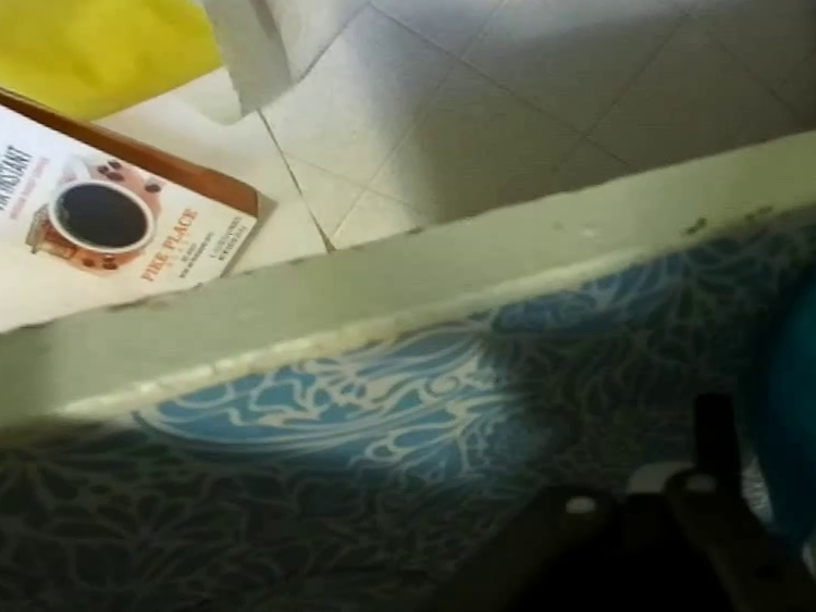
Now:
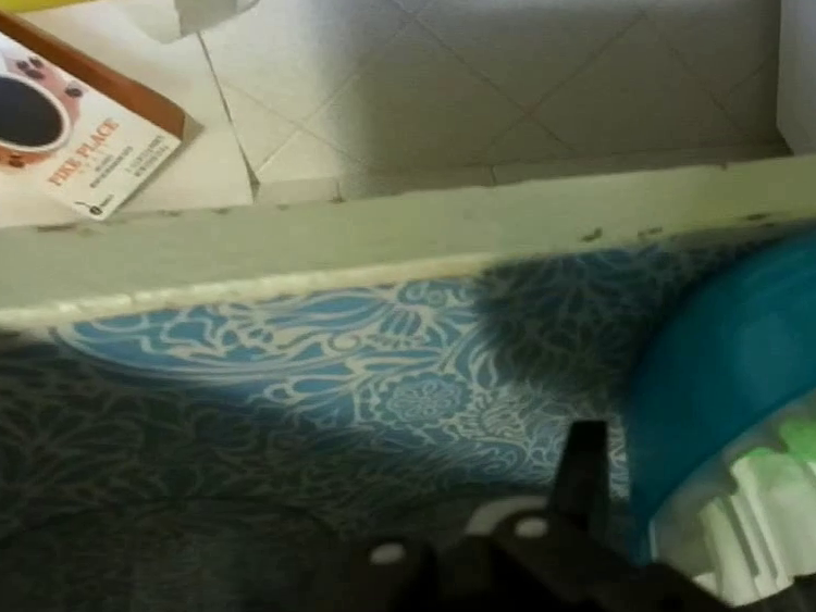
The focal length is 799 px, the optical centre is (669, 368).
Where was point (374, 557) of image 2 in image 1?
on the gripper
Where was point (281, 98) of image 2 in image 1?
[344, 161]
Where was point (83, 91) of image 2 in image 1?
[161, 186]
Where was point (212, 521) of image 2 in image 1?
[331, 597]
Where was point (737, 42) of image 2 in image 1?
[786, 27]
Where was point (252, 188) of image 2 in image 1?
[329, 255]
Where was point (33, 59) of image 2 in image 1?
[111, 162]
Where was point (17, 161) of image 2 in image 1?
[111, 263]
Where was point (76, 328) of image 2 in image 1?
[160, 409]
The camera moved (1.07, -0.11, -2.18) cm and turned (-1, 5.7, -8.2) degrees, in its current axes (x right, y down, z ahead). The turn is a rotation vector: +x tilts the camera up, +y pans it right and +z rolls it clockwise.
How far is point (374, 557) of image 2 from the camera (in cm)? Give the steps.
In image 1: it moves with the camera, so can't triangulate
Depth: about 10.6 cm
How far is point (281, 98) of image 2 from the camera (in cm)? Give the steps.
In image 1: (344, 161)
Lens distortion: small
With the camera's turn undone = (344, 161) rotated by (1, -5.7, 8.2) degrees = (282, 84)
Shift in y = 84 - 98 = -14 px
Pixels from centre = 84 - 368 = -284 px
Depth = (focal length * move down - pixels from centre * move ahead) / shift = (799 * (-0.11) - (-284) * (-2.18)) / (-14) = (-87.89 - 619.12) / (-14) = -707.01 / (-14) = 50.5 cm
